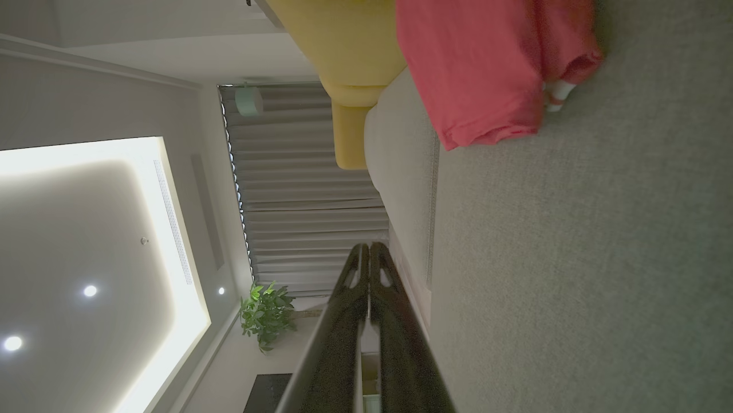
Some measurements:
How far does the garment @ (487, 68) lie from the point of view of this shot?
0.16 m
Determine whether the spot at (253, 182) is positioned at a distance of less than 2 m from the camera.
nope
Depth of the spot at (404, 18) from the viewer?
0.23 m
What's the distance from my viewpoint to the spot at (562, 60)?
0.12 m
